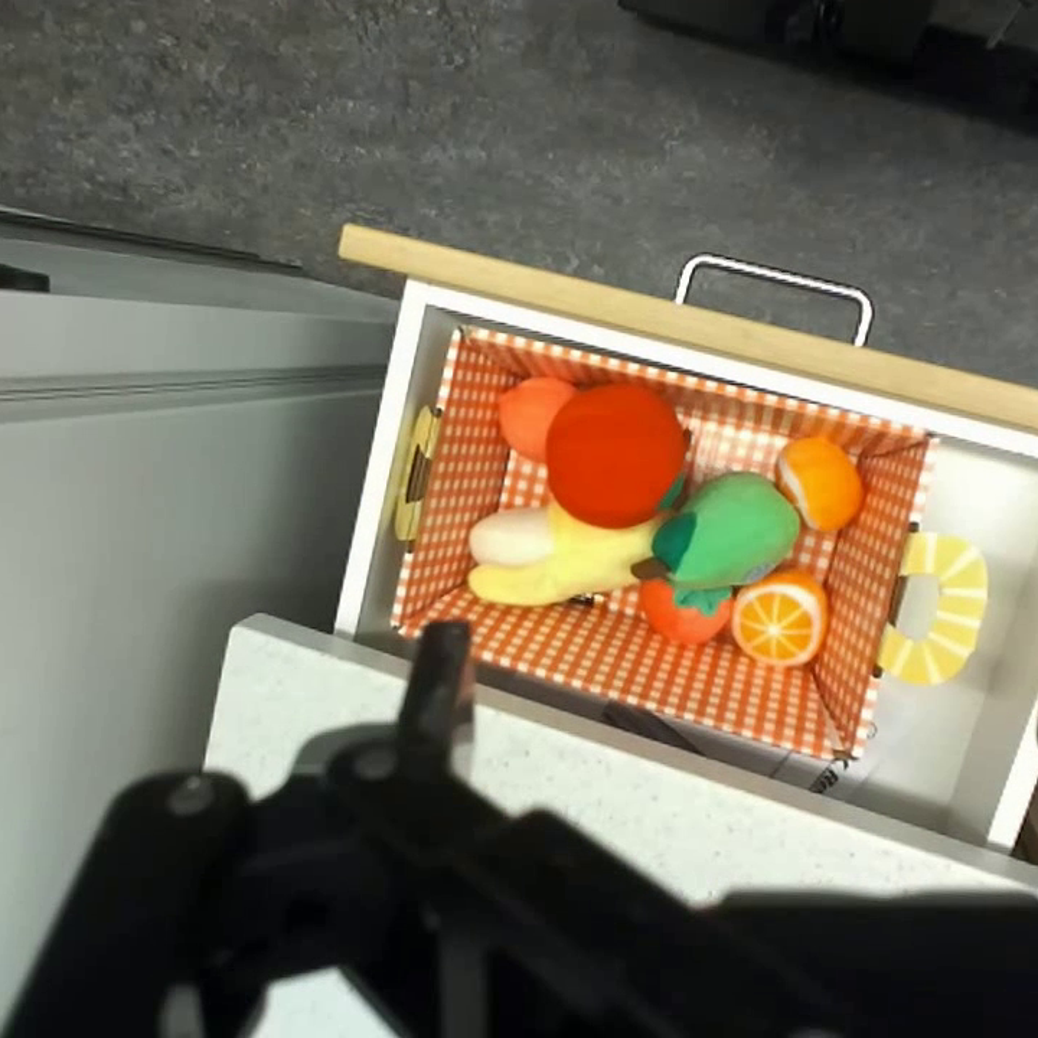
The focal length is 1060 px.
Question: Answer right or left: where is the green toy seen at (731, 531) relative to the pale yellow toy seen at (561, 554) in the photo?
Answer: right

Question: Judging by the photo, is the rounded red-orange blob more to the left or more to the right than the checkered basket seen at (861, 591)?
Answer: left

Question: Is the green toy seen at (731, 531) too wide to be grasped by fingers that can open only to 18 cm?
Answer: No

